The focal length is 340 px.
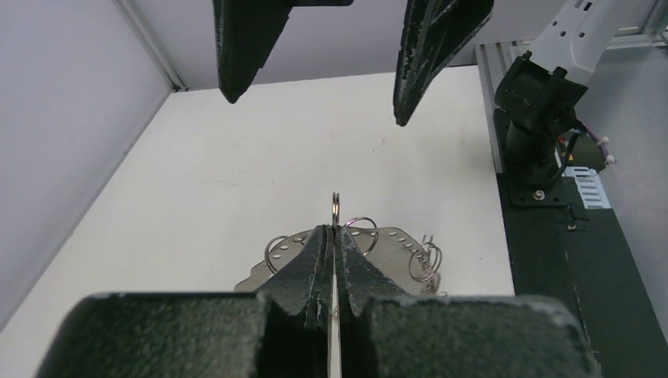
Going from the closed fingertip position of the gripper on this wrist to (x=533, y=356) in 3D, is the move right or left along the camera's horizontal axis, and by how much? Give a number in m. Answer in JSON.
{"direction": "right", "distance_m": 0.019}

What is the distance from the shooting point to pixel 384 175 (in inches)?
20.92

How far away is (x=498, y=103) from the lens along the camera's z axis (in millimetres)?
434

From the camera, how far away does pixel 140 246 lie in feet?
1.79

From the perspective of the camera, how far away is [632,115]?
50.3 cm

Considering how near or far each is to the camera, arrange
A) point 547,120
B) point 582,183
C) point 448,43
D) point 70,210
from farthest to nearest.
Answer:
point 70,210
point 582,183
point 547,120
point 448,43

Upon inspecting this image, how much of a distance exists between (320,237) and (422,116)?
0.52 m

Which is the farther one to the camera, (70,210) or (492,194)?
(70,210)

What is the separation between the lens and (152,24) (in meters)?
0.74

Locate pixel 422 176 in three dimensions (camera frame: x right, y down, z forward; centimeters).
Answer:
(12.7, -2.3, 51.6)

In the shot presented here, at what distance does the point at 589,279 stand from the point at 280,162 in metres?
0.47

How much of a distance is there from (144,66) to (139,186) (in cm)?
30.5

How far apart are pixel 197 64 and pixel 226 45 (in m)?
0.73

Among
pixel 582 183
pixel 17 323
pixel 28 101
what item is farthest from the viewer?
pixel 28 101

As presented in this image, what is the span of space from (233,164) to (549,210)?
1.648 feet

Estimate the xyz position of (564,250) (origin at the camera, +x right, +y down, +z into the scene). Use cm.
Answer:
(26.9, 7.0, 40.3)

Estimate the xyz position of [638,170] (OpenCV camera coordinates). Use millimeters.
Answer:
(398, -27, 447)

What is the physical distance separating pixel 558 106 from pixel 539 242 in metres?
0.16

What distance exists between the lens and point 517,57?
15.97 inches

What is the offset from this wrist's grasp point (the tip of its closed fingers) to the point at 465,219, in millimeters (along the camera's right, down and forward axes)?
(172, 19, 306)

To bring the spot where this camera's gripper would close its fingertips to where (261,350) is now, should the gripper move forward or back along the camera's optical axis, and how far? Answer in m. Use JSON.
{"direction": "back", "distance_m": 0.116}

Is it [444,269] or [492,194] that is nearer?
[444,269]

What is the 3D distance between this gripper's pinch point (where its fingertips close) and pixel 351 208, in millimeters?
358

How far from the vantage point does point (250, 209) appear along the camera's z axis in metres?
0.54

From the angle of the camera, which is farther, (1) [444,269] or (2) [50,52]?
(2) [50,52]

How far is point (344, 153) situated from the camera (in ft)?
1.90

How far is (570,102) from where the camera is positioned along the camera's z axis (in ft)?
1.28
